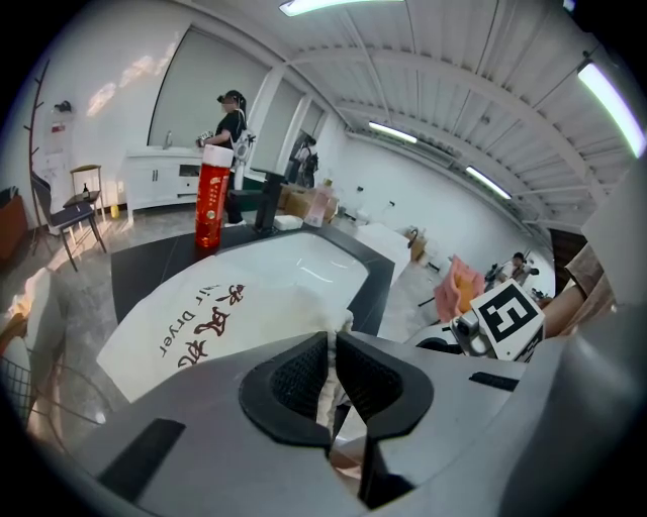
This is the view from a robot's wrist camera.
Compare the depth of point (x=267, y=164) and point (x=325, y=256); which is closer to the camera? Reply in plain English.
Going with point (x=325, y=256).

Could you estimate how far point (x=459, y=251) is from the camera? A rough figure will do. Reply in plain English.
Maybe 3.6m.

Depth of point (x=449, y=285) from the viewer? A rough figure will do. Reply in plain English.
Roughly 1.5m from the viewpoint.

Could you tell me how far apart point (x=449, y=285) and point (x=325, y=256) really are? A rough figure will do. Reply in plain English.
That's roughly 1.7m.

